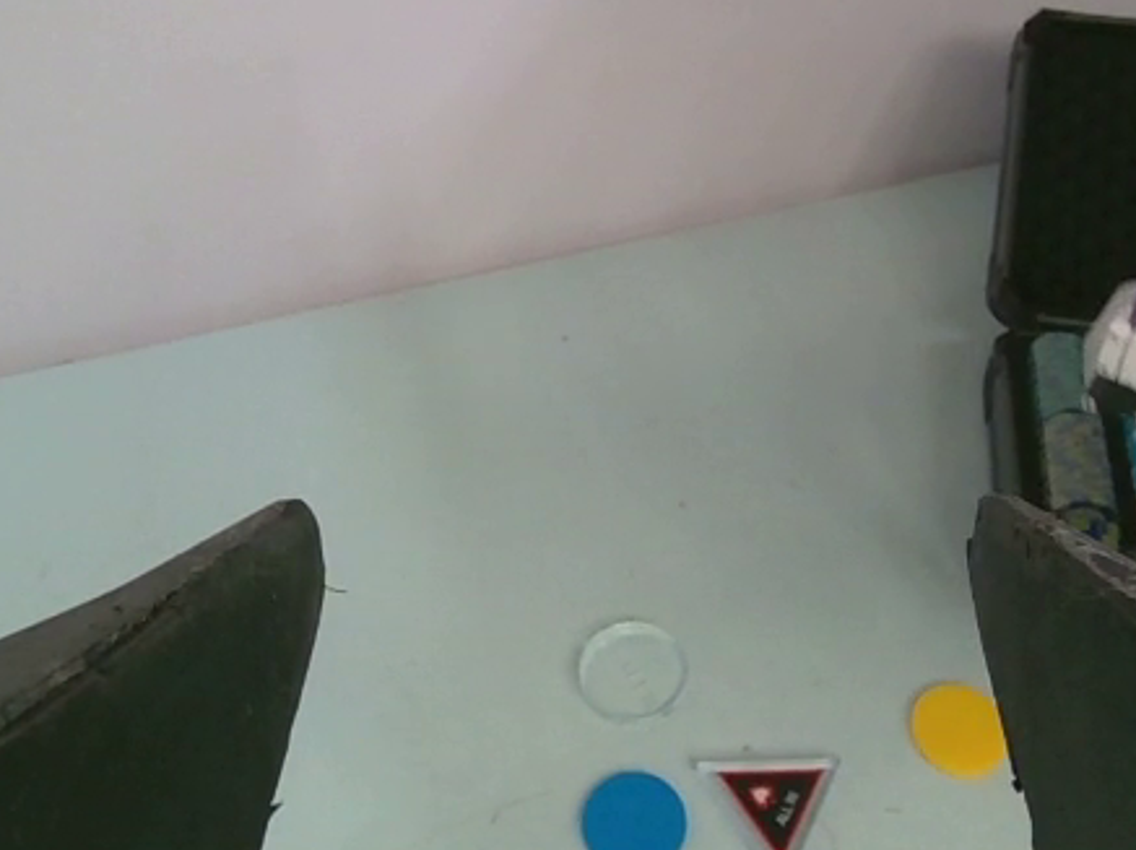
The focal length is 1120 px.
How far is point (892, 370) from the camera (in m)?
0.754
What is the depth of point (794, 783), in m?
0.546
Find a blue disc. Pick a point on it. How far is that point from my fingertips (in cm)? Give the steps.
Where the fingertips would meet: pixel (644, 522), depth: about 14.9 cm
Blue disc: pixel (630, 812), depth: about 53.7 cm
Ahead = object depth - fingertip depth = 53.7 - 14.9 = 38.8 cm
Right of the fingertips: about -1.1 cm
Down from the fingertips: about 18.6 cm
Distance = sqrt(ahead^2 + right^2 + down^2) = sqrt(38.8^2 + (-1.1)^2 + 18.6^2) = 43.0 cm
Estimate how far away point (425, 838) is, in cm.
52.7
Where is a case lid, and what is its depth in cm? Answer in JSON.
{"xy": [1129, 87], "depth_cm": 71.4}
